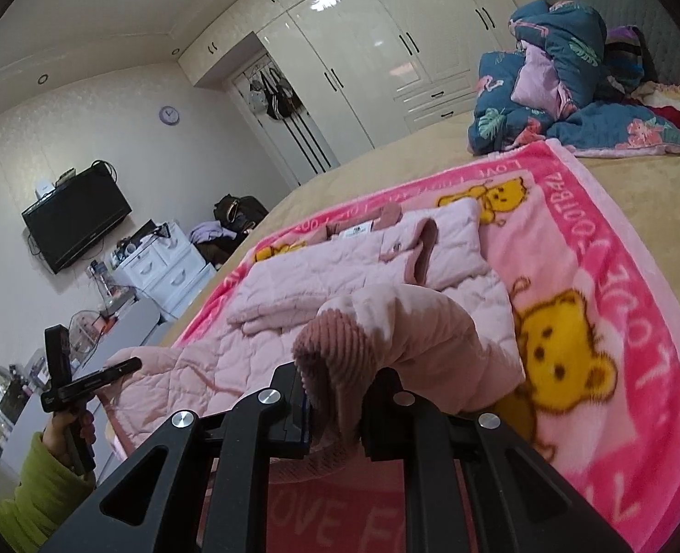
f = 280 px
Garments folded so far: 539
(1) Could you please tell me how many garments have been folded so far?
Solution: 539 garments
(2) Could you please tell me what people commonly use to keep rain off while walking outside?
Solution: An umbrella
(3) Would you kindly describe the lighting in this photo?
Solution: The room has soft, rather dim indoor lighting, with some glare on the glossy wardrobe doors.
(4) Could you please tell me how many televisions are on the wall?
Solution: One
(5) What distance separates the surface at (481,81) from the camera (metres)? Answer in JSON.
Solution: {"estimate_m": 0.787}
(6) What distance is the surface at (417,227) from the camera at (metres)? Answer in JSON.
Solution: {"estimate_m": 0.398}
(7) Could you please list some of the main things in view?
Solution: Pink quilted garment, bear-patterned blanket, bed, bundled floral bedding, white wardrobes, black gripper
